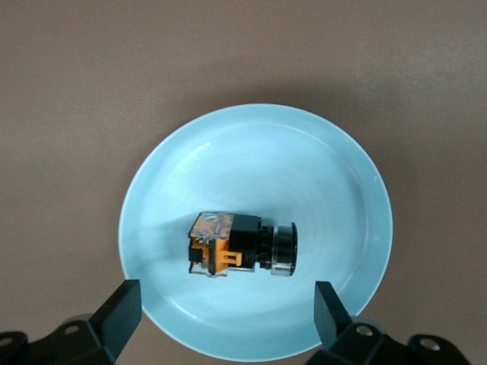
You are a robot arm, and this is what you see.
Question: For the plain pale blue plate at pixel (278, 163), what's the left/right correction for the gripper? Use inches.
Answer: right by 1.3

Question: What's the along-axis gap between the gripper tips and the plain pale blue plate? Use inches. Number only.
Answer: 1.7

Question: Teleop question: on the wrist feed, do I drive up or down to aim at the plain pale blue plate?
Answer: up

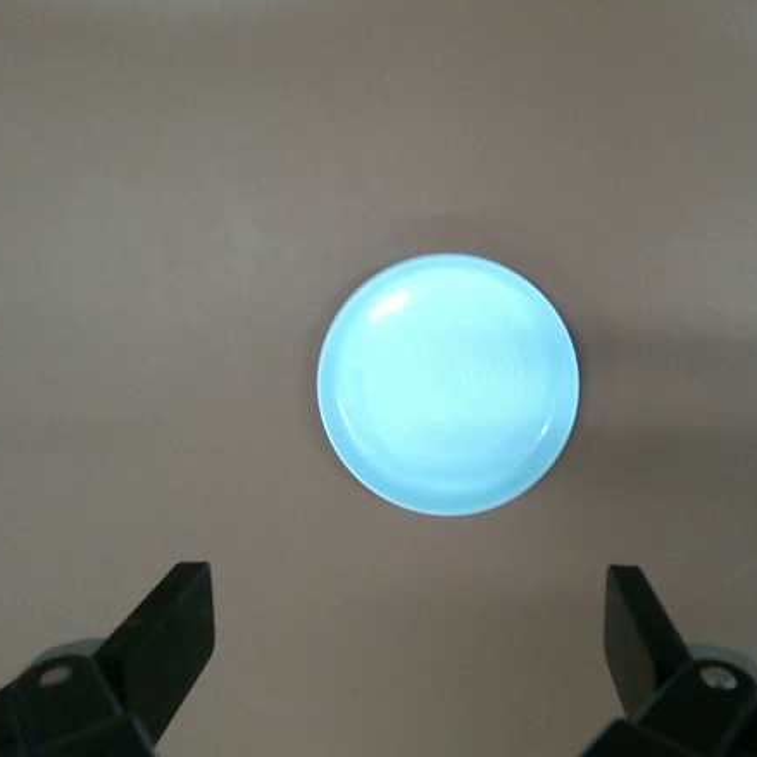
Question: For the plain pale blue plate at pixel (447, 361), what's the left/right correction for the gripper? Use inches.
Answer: right by 0.3

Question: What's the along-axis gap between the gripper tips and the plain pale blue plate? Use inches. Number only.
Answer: 12.9

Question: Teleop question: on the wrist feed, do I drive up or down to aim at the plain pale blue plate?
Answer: up

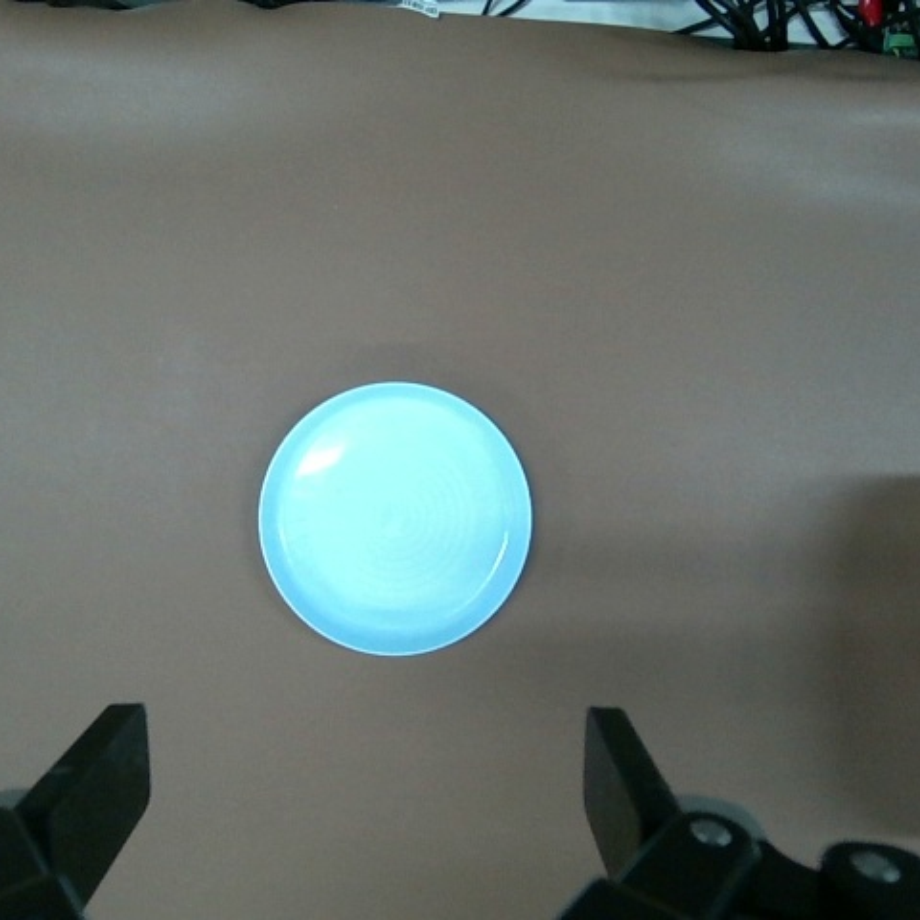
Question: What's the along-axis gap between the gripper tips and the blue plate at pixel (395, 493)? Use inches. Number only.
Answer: 14.1

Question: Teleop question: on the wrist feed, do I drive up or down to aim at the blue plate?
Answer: up

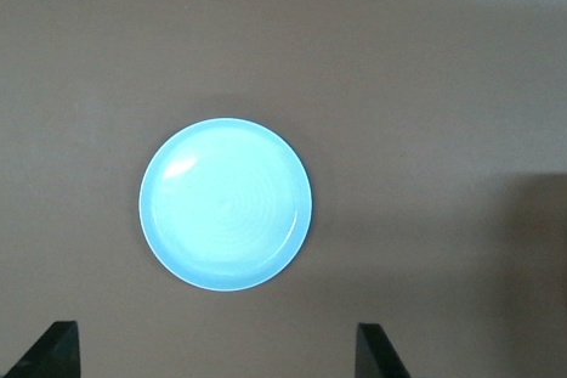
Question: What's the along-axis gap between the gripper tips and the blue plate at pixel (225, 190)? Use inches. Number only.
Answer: 14.1

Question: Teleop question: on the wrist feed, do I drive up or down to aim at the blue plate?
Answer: up

